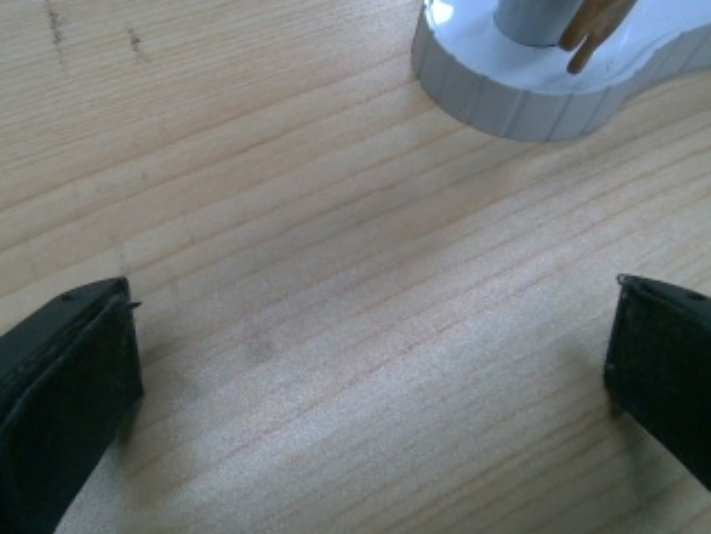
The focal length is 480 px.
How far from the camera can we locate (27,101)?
12.3 cm

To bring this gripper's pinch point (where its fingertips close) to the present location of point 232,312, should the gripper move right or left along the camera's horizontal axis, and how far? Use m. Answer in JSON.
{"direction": "left", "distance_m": 0.027}

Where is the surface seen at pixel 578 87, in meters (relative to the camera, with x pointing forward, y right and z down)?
(0.115, 0.051, -0.041)

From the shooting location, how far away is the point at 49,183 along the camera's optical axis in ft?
0.365

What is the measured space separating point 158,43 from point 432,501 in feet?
0.447

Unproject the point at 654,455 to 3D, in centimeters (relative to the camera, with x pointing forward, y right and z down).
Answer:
(9.2, 5.5, 3.5)

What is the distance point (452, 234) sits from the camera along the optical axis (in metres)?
0.111

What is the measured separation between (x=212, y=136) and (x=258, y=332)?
0.054m

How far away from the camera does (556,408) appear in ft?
0.312

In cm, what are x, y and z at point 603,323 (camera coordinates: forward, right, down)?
(10.4, 5.1, 1.2)

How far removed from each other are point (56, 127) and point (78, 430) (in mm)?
89

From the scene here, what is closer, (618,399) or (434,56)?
(618,399)

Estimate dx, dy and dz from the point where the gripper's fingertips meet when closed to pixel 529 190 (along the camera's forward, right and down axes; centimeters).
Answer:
(0.4, 4.0, -2.6)

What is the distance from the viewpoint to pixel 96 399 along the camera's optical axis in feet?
0.226

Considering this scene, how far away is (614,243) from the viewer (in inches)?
4.44

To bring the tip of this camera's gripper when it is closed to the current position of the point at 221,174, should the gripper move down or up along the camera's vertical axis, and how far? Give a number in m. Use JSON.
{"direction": "up", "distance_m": 0.030}

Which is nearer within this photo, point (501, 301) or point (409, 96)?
point (501, 301)

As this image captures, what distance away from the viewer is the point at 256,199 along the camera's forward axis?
0.113 meters

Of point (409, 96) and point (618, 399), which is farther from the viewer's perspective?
point (409, 96)

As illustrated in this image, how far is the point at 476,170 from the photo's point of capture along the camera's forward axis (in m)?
0.120

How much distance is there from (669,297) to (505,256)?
37 mm

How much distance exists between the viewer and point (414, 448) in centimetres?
9.0

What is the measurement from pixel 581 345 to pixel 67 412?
0.093m

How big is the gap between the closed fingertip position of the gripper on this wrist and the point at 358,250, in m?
0.013
